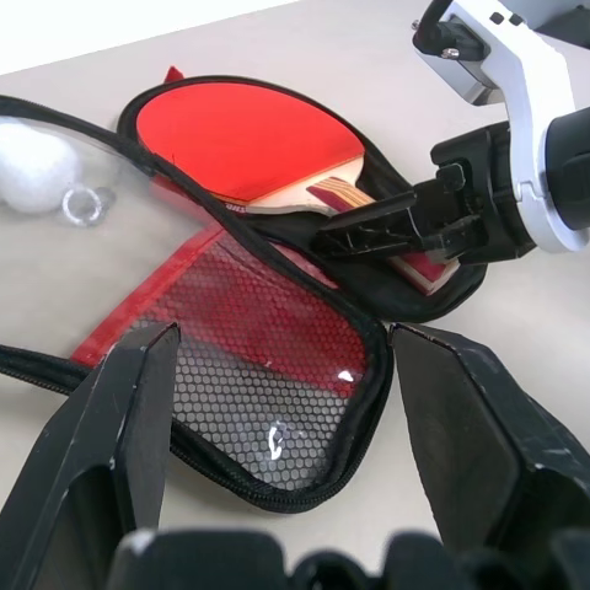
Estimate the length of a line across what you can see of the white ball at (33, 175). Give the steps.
True size ≈ 4.7 cm
Opposite edges: (17, 209), (52, 136)
Apparent size = sqrt((52 - 17)^2 + (209 - 136)^2) = 81 px
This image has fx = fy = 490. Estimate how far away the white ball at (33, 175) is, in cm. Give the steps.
Depth = focal length * true size / apparent size = 490 * 4.7 / 81 = 28.4 cm
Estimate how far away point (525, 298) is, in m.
0.27
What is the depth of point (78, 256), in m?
0.26
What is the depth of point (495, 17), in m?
0.20
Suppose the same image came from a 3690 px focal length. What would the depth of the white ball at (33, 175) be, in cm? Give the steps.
Depth = focal length * true size / apparent size = 3690 * 4.7 / 81 = 214.1 cm
